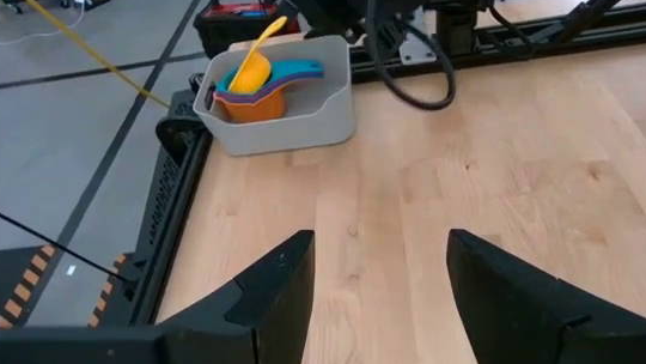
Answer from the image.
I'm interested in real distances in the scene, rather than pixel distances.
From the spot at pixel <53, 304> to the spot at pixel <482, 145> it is 164 cm.
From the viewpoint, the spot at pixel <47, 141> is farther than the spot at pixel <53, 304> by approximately 71 cm.
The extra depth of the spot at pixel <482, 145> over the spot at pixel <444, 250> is 8 cm.
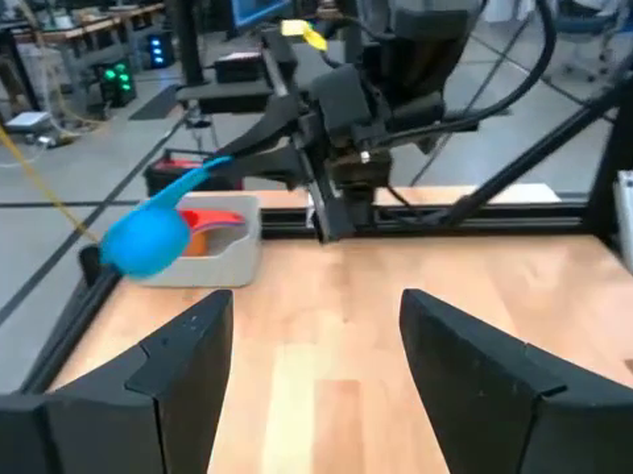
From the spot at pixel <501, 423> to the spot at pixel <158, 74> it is 623 cm.
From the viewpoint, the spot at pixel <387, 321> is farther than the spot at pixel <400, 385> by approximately 8 cm.
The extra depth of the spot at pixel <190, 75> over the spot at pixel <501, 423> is 95 cm.
